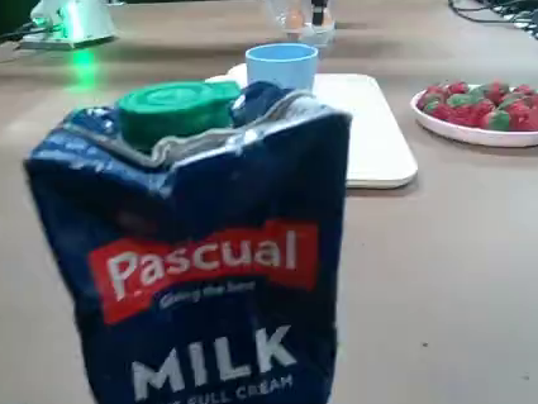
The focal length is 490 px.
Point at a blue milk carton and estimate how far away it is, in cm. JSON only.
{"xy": [206, 305], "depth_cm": 11.5}
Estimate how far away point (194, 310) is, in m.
0.115
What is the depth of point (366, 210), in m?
0.451
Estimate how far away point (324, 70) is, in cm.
86.2
